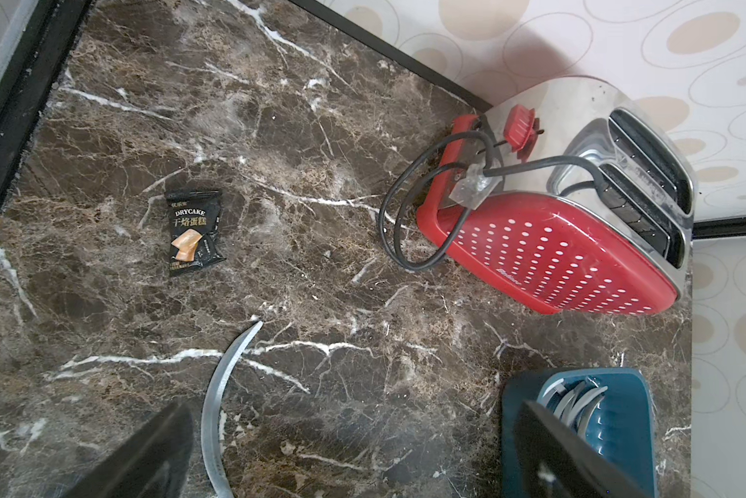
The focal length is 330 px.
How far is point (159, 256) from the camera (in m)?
0.326
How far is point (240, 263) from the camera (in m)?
0.354
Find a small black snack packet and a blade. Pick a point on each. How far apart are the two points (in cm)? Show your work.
Small black snack packet: at (193, 207), depth ≈ 32.5 cm
Blade: at (226, 364), depth ≈ 33.9 cm
Offset in the image plane ≈ 15.3 cm
Depth offset = 33.9 − 32.5 = 1.4 cm
Straight-line distance = √(offset in the image plane² + depth offset²) = √(15.3² + 1.4²) = 15.4 cm
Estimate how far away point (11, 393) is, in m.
0.274
